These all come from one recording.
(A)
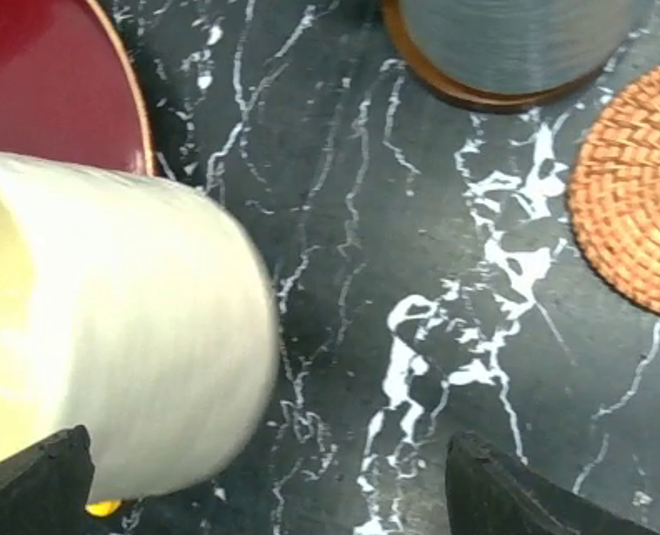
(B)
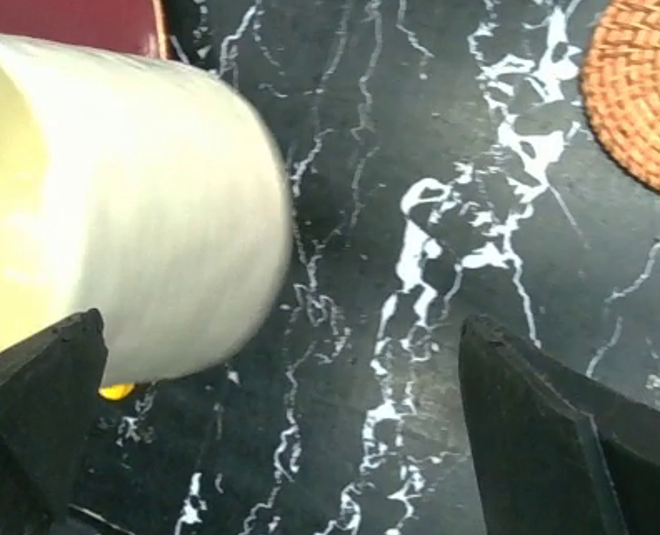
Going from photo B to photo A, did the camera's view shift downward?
no

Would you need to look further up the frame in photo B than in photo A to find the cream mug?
yes

